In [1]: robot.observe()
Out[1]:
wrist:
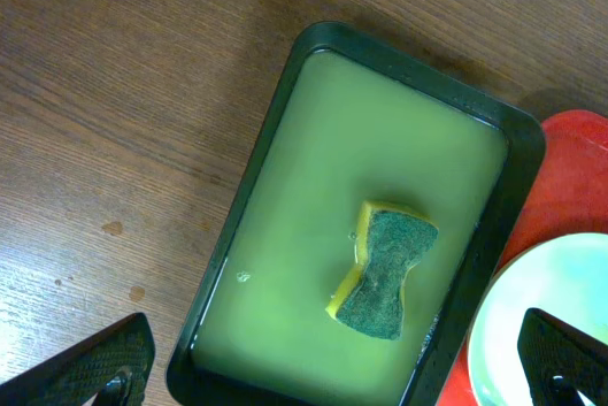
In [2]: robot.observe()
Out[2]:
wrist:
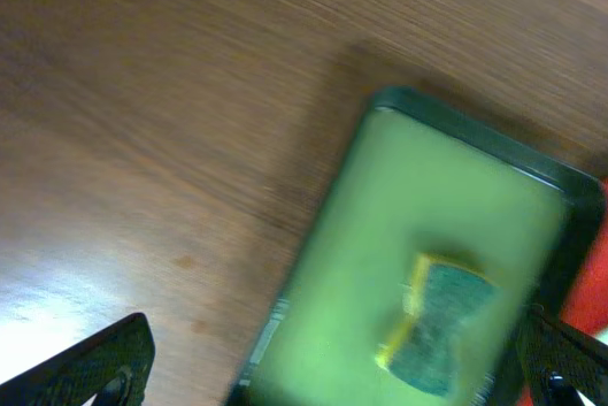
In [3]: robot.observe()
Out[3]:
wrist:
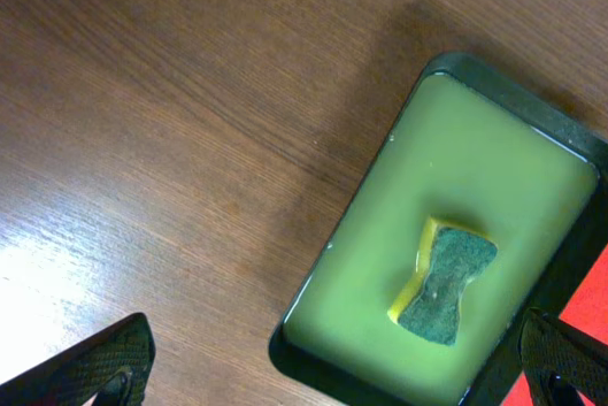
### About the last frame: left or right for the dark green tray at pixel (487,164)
right

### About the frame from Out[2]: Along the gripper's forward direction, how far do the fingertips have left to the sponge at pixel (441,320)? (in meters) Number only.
0.131

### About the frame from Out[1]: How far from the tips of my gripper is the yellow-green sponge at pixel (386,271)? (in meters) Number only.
0.177

